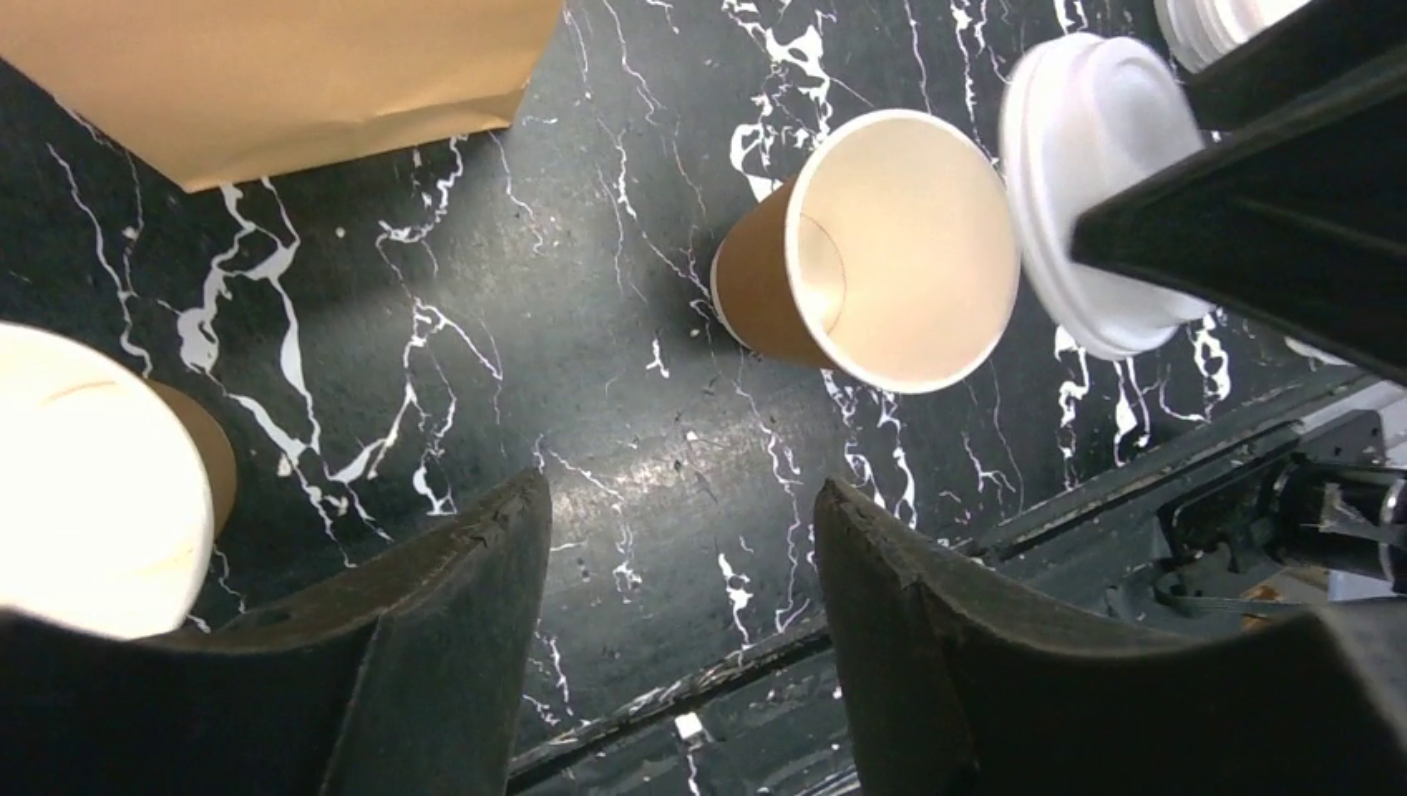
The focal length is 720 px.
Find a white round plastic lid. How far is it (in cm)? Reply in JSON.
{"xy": [1097, 115], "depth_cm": 17.3}
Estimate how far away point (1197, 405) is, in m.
0.409
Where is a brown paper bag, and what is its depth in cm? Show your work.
Pixel: (246, 90)
Endpoints: (55, 95), (521, 95)
Size in pixels = 521 − 55 = 466 px
Physical size ≈ 11.5 cm
Depth = focal length × physical size ÷ size in pixels = 720 × 11.5 ÷ 466 = 17.8 cm
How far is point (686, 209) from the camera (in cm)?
29.4
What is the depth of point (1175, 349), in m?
0.401
